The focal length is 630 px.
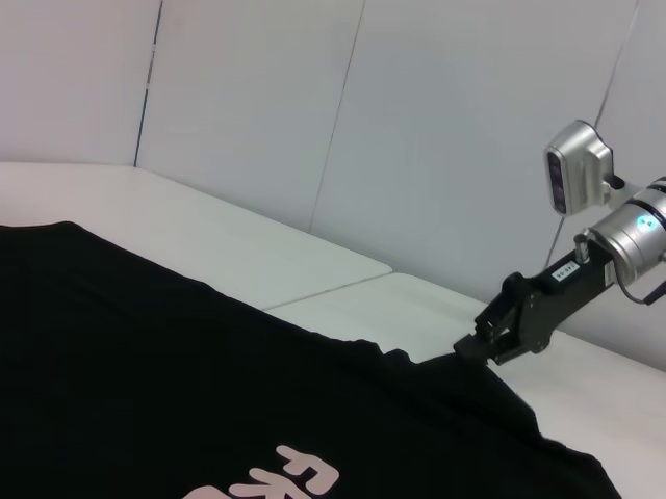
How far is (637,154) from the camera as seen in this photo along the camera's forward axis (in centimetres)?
80.2

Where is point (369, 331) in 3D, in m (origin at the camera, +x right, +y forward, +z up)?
(0.047, 0.680, -0.084)

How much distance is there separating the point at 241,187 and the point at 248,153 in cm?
5.9

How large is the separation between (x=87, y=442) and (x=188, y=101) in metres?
0.806

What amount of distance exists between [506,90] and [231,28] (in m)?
0.454

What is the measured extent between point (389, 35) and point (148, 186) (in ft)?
1.473

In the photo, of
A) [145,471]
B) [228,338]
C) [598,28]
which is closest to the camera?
[145,471]

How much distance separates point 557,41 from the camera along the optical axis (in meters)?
0.825

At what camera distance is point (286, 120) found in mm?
1015

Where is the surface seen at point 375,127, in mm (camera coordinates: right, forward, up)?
(74, 952, 190)

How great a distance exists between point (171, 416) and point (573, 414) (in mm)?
381

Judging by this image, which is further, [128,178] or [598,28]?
[128,178]

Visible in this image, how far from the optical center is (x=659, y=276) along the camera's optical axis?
2.663 ft

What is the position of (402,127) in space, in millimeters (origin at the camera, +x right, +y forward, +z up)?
(112, 933, 186)

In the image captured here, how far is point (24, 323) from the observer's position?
497mm

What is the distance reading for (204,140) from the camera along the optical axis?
108.9cm

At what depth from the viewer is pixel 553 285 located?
0.561 metres

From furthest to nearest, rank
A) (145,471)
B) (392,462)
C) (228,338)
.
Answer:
(228,338) → (392,462) → (145,471)

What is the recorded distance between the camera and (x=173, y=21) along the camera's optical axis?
1.075m

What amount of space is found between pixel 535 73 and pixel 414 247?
0.958 feet

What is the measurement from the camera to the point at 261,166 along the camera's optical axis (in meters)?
1.050

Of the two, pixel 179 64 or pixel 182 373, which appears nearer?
pixel 182 373
